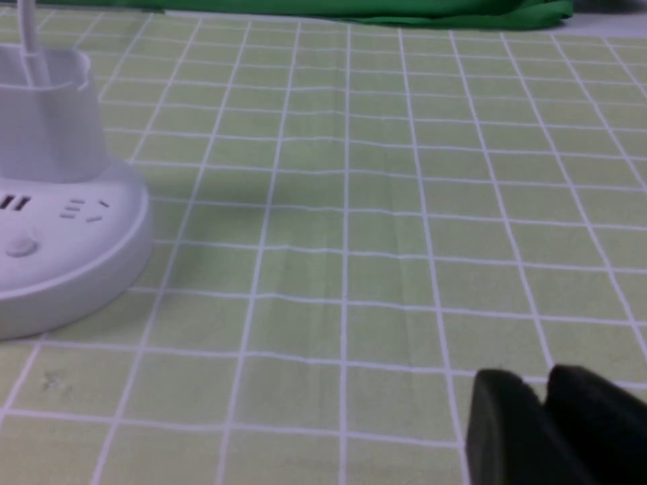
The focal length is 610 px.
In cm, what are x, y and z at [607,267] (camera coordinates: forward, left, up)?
(35.4, -16.2, -1.5)

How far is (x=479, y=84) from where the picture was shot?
52.5 centimetres

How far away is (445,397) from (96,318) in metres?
0.17

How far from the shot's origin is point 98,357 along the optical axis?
28.6 cm

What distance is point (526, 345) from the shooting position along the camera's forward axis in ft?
1.00

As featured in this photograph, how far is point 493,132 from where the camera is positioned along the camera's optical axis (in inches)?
18.31

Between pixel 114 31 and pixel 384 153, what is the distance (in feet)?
1.00

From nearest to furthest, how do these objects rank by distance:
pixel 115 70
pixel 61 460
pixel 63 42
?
pixel 61 460
pixel 115 70
pixel 63 42

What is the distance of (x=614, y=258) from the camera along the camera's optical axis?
36.1 cm

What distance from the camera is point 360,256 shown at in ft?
1.15

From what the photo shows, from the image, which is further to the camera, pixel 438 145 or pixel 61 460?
pixel 438 145

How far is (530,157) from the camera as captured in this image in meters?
0.44

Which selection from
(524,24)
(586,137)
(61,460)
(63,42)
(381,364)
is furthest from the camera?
(524,24)

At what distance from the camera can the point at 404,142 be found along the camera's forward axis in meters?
0.45

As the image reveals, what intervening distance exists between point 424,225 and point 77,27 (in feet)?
1.33

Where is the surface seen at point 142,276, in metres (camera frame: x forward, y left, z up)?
(0.329, 0.098, -0.018)

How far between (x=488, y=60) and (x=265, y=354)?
39.1 centimetres

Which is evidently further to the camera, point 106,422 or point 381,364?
point 381,364

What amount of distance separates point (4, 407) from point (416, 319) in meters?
0.20

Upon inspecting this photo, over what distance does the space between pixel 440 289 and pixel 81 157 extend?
0.21m

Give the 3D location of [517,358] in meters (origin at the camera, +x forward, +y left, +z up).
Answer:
(0.299, -0.094, -0.056)

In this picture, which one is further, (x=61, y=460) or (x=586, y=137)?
(x=586, y=137)

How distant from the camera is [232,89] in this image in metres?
0.50
